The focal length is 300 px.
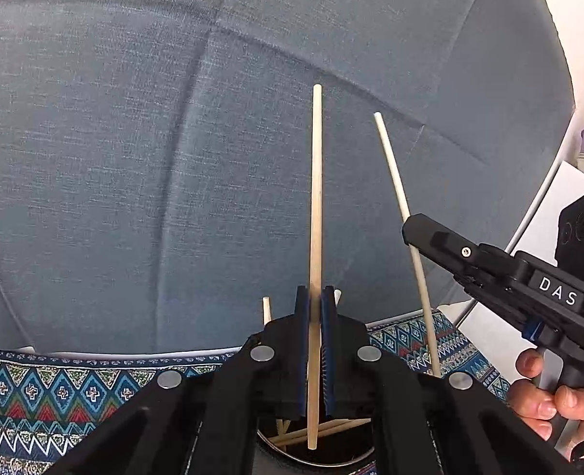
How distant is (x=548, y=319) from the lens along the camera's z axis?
0.357 feet

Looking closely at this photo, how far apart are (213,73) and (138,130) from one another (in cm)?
5.5

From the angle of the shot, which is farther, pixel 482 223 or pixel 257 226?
pixel 482 223

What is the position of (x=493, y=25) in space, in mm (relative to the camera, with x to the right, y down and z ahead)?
(215, -229, 205)

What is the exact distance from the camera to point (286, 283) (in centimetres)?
30.2

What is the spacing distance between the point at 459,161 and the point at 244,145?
26.5 centimetres

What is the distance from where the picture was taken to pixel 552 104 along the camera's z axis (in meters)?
0.36

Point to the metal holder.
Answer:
[313,458]

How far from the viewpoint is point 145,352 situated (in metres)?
0.28

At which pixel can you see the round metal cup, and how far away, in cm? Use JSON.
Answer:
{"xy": [275, 449], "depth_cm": 12.1}

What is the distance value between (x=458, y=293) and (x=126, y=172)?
2.331 ft

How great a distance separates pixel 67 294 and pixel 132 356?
116 mm

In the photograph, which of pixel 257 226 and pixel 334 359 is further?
pixel 257 226

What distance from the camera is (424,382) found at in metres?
0.07

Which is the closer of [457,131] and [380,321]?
[457,131]

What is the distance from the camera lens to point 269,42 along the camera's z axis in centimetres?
15.1

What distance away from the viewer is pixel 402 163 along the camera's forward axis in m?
0.27

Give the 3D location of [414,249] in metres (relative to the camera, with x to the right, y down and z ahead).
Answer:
(0.072, 0.008, 0.166)

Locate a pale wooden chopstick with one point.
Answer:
(316, 217)

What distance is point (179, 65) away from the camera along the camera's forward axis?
139 mm
